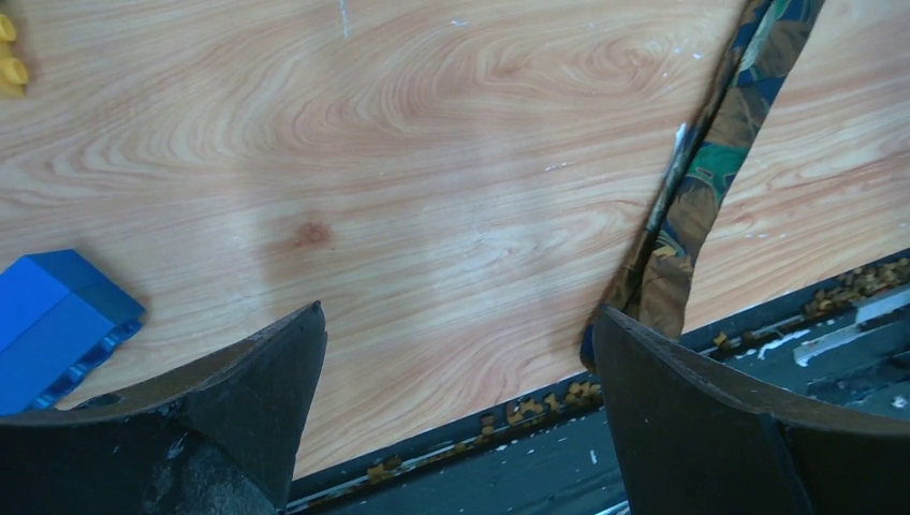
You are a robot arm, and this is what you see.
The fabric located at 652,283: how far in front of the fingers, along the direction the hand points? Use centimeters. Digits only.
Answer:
6.6
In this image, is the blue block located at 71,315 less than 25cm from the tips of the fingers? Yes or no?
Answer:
Yes.
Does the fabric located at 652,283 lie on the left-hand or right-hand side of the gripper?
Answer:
right
